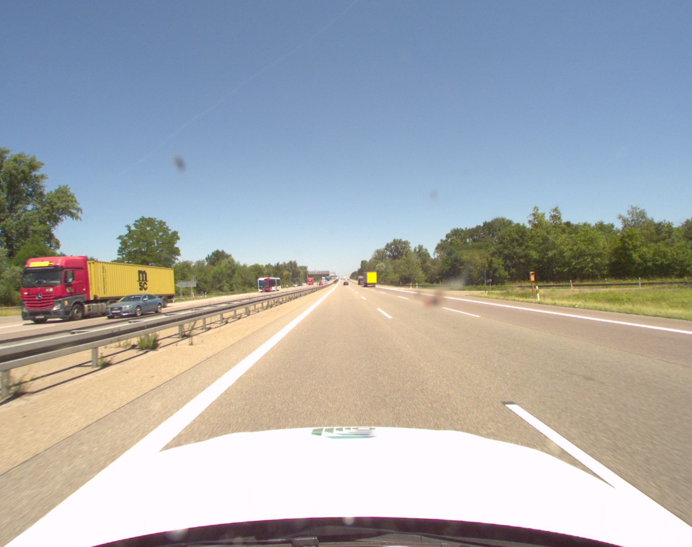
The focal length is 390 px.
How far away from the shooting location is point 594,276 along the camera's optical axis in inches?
2581

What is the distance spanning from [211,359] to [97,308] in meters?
22.0

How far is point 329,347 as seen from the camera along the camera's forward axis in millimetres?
9092

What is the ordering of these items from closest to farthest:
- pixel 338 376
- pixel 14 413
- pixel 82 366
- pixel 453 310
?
pixel 14 413 → pixel 338 376 → pixel 82 366 → pixel 453 310

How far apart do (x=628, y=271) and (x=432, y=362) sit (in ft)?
219

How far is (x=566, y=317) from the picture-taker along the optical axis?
1603 centimetres

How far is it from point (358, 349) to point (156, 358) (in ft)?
14.2

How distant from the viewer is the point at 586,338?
33.0ft

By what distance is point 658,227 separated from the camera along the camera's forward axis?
59635 mm

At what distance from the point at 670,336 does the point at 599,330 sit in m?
1.69

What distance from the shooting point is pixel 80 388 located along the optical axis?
231 inches

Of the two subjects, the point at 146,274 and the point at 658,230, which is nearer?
the point at 146,274

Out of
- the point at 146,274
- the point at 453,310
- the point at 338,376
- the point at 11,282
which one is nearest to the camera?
the point at 338,376

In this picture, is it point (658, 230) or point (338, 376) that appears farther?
point (658, 230)

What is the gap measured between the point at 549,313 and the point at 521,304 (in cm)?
671

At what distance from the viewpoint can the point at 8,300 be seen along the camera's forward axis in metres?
57.1

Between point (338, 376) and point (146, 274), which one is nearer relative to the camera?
point (338, 376)

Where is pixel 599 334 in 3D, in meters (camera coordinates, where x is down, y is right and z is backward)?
(1.65, 6.93, -10.88)

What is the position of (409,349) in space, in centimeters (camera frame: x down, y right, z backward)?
(168, 140, -883)

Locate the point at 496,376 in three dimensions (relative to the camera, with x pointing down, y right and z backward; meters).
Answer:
(1.60, 2.35, -6.20)

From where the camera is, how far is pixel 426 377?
6326mm

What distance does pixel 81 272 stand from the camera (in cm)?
2409

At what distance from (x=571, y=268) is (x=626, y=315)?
55.0 meters
